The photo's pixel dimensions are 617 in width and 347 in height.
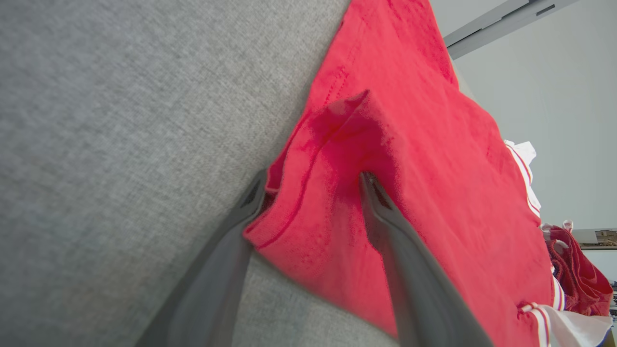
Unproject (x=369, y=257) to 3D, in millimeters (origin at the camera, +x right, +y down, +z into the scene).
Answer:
(31, 47, 118)

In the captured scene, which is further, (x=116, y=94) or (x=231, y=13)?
(x=231, y=13)

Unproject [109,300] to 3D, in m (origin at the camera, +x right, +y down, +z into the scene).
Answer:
(-0.056, 0.038, 0.062)

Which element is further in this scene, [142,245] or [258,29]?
[258,29]

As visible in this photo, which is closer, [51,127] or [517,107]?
[51,127]

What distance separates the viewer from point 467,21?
0.56 meters

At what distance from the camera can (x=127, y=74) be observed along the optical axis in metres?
0.07

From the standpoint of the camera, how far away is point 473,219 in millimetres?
191

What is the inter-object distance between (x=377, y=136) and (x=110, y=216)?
0.09 m

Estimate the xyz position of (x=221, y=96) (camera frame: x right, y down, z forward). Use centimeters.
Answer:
(-3.3, -2.6, 8.9)

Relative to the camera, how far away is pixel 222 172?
0.276ft

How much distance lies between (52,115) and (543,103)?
0.95 m

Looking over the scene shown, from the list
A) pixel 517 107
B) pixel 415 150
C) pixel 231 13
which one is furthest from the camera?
pixel 517 107

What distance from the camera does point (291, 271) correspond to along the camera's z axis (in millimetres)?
92

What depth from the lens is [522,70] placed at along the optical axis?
597 mm

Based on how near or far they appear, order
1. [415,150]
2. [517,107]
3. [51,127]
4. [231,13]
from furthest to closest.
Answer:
1. [517,107]
2. [415,150]
3. [231,13]
4. [51,127]

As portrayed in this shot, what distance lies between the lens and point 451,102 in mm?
217

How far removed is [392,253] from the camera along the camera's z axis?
2.83 inches

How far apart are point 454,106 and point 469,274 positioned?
0.15m

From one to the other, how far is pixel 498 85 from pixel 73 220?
87.7 centimetres

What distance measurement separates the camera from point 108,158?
0.218 ft

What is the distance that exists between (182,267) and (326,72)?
0.339 feet
